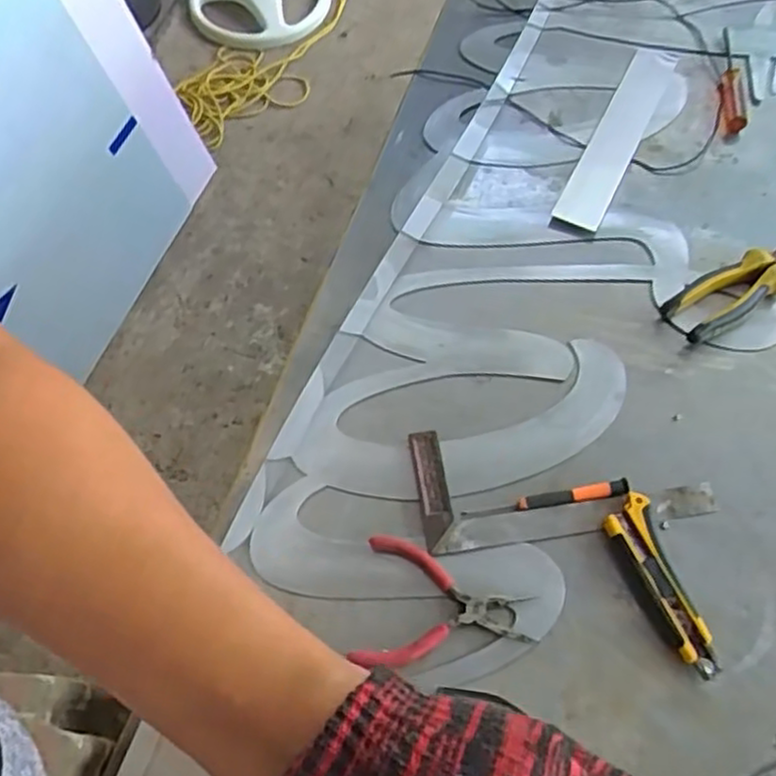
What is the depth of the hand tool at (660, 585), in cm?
59.4
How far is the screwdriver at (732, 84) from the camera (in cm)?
90.2
